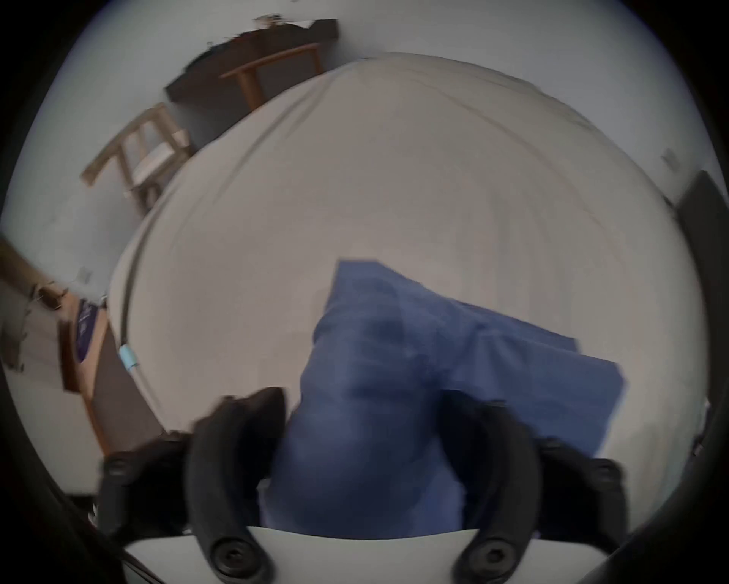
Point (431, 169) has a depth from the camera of 0.21 m.
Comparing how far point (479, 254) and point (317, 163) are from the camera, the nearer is point (479, 254).
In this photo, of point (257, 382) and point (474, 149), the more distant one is point (474, 149).
